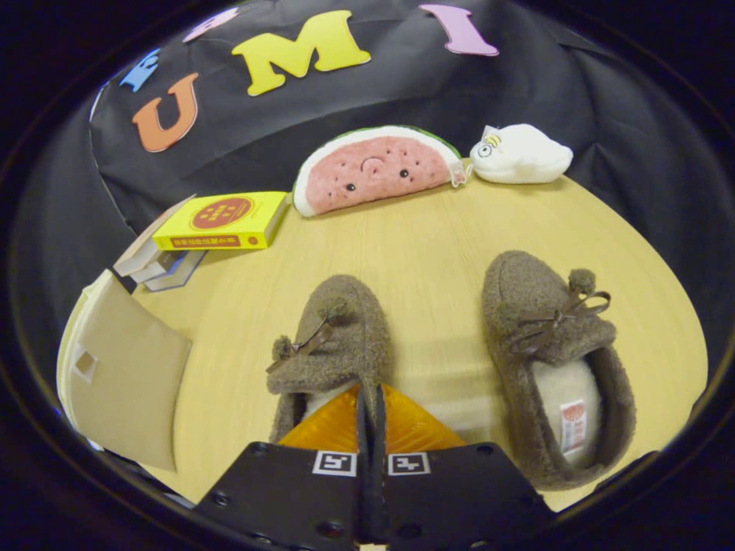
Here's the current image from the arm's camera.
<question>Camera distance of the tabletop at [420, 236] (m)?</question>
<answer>0.324m</answer>
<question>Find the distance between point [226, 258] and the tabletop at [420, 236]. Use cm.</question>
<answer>38.6cm</answer>
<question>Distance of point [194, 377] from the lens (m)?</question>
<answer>0.233m</answer>
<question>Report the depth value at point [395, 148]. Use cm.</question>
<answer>34.3cm</answer>
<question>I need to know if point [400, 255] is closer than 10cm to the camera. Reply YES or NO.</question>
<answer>NO</answer>
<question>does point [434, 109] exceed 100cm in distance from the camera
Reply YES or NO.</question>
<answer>NO</answer>
